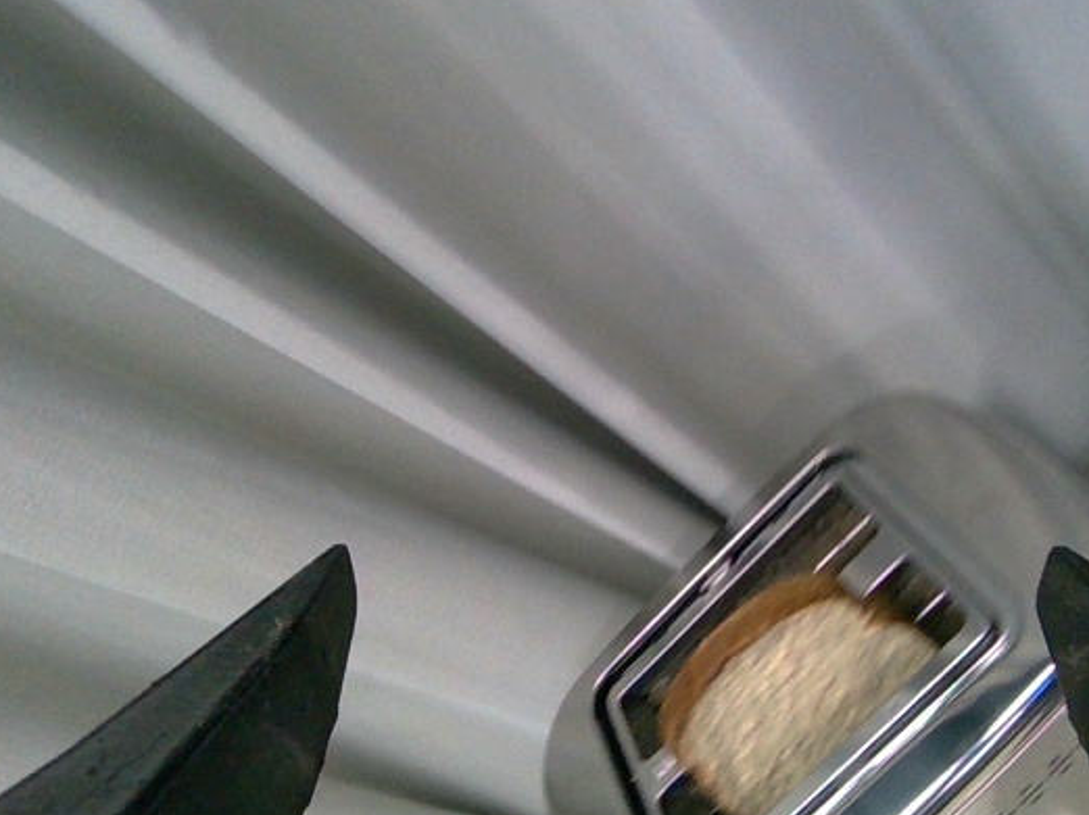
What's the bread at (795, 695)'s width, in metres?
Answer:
0.060m
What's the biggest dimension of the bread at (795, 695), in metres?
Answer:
0.100m
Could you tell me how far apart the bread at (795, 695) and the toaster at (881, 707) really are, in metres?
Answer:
0.031m
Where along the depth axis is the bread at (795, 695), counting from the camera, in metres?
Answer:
0.303m
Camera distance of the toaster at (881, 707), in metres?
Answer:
0.286m
